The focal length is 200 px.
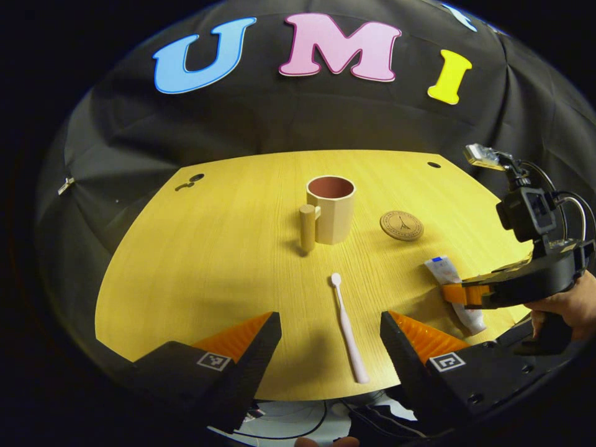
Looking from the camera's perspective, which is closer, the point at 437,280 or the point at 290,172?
the point at 437,280

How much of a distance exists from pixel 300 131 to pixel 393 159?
0.340m

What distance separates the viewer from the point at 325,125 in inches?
22.86

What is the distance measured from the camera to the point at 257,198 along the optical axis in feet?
1.501

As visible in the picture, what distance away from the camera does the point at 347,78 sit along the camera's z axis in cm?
43.3

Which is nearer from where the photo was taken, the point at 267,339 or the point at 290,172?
the point at 267,339

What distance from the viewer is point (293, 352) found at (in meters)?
0.198

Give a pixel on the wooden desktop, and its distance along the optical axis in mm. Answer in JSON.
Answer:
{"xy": [215, 261], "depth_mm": 318}

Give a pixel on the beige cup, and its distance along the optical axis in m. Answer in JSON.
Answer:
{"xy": [333, 211], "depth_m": 0.295}

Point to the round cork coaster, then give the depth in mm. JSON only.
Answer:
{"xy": [401, 225], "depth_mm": 354}

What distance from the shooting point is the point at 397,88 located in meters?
0.442

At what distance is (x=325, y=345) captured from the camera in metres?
0.203

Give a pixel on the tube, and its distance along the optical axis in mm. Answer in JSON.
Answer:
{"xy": [445, 270], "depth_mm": 241}

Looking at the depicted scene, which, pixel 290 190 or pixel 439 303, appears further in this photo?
pixel 290 190

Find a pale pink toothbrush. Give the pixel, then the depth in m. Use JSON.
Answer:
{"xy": [346, 328], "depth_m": 0.211}

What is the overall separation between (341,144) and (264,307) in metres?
0.628

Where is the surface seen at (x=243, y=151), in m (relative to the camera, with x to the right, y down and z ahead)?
(-0.201, -0.287, 0.647)

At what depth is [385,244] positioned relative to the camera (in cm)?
32.4

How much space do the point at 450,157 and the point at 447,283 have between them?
0.751 meters

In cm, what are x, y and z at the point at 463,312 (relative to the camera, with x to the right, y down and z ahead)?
(21.7, 13.9, 17.2)

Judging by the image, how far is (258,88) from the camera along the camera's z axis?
1.495ft

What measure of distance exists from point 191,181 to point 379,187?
1.843 feet
